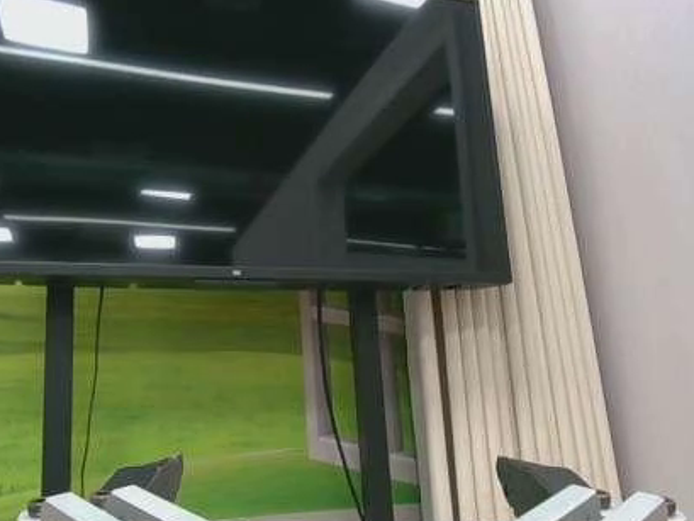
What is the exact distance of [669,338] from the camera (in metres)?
1.148

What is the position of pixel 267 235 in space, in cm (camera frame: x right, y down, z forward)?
(-12.5, -3.8, 103.2)

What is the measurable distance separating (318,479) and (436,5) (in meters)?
0.894

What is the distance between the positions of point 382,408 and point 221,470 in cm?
30.6

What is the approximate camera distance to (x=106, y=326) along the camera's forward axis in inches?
45.30

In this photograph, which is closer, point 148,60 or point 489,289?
point 148,60

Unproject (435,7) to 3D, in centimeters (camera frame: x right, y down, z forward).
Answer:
(15.9, -46.0, 126.0)

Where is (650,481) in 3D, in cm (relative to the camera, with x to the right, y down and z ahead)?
(52.8, 38.5, 114.6)

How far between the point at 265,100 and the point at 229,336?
42.4 cm

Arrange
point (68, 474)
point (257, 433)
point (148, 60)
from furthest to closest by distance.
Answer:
point (257, 433) > point (148, 60) > point (68, 474)

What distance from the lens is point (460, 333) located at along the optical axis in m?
1.200

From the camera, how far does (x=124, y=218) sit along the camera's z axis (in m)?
0.967

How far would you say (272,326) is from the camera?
1.239 metres

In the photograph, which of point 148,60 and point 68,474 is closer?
point 68,474

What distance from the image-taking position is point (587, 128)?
1.367 meters

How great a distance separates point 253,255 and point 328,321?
0.305 meters

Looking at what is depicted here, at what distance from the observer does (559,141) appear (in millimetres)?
1448

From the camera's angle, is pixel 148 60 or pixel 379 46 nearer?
pixel 148 60

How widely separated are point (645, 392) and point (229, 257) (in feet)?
2.530

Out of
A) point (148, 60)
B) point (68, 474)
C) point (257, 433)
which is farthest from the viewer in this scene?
point (257, 433)

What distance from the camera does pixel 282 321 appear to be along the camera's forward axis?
1.248 meters

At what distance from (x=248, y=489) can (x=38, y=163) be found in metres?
0.641

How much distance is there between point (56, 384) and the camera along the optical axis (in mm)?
974
